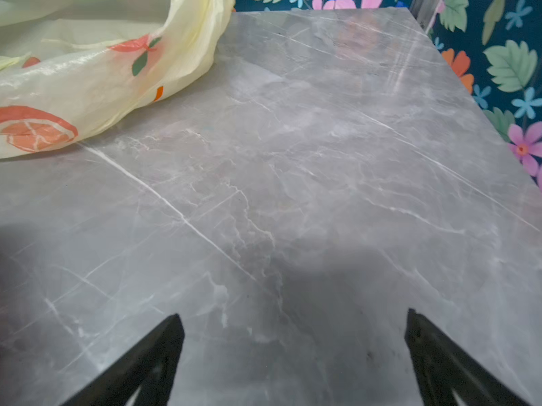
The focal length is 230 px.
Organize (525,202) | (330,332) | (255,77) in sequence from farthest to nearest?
(255,77)
(525,202)
(330,332)

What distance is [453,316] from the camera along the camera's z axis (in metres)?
0.144

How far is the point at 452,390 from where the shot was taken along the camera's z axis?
6.5cm

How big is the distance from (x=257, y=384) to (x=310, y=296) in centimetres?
5.7

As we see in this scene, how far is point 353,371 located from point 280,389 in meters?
0.044

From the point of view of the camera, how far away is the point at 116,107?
0.209m

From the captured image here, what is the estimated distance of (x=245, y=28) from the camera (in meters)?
0.324

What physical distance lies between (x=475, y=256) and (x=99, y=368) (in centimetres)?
26.3

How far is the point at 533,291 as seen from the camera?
0.481 feet

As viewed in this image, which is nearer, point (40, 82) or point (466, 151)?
point (40, 82)

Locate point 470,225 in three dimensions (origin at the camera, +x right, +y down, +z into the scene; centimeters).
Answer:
(16.3, 1.7, 17.2)

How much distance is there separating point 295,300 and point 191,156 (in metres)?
0.151

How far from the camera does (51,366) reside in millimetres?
153

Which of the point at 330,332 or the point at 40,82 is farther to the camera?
the point at 40,82

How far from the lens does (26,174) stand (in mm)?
222

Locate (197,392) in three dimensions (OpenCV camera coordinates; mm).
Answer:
(-42, 103, 140)

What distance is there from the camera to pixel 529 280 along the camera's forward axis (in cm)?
15.0

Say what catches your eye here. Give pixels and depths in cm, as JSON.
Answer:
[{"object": "plastic bag", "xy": [59, 88], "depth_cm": 18.4}]
